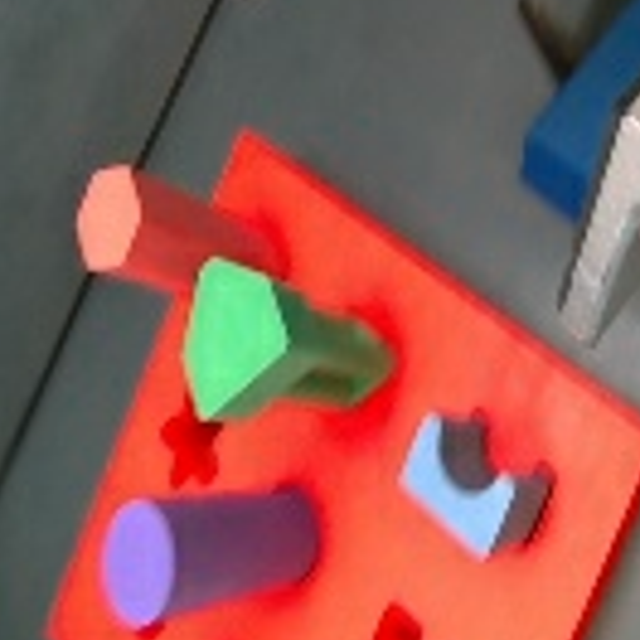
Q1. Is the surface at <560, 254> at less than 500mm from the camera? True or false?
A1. true

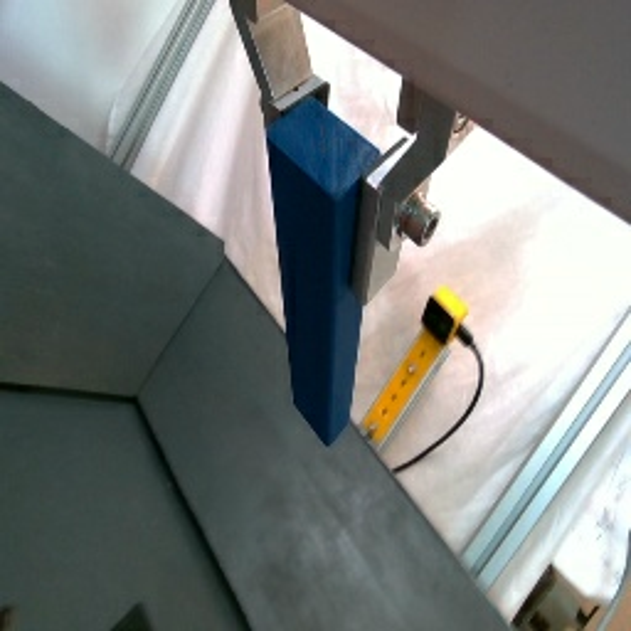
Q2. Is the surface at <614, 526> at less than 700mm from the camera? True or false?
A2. true

